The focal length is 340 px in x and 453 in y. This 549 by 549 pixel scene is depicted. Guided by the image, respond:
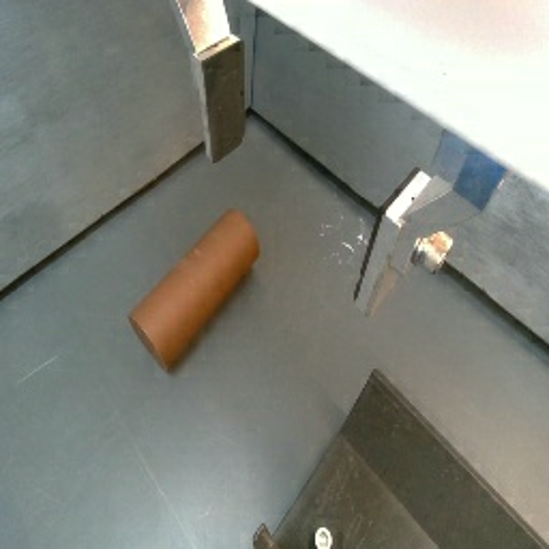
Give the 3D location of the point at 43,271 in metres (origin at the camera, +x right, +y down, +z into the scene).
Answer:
(-0.196, -0.004, 0.291)

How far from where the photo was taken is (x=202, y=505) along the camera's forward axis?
209 millimetres

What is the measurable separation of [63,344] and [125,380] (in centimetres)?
5.9

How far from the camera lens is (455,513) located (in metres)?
0.186

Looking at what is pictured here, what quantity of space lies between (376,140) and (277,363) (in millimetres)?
184

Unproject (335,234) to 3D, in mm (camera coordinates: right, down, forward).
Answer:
(63, -29, 311)

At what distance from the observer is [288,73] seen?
1.193 ft

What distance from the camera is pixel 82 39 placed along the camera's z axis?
0.967 ft

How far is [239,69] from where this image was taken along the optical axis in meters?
0.131

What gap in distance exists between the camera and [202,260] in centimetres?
24.8

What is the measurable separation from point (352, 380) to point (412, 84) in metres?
0.198

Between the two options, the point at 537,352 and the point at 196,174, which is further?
the point at 196,174

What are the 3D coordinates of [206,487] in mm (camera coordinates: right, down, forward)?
(-39, 101, 213)

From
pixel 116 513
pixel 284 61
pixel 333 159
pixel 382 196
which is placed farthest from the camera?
pixel 284 61

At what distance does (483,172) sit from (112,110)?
0.317 metres

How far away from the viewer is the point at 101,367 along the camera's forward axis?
25.1 cm

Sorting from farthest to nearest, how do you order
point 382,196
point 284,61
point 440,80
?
point 284,61 > point 382,196 > point 440,80

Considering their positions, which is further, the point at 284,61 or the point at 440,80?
the point at 284,61

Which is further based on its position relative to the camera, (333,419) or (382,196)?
(382,196)

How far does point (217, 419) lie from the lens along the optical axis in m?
0.233

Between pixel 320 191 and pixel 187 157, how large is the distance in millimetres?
144

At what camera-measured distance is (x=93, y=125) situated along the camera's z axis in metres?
0.303

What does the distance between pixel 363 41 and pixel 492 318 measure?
0.259 metres
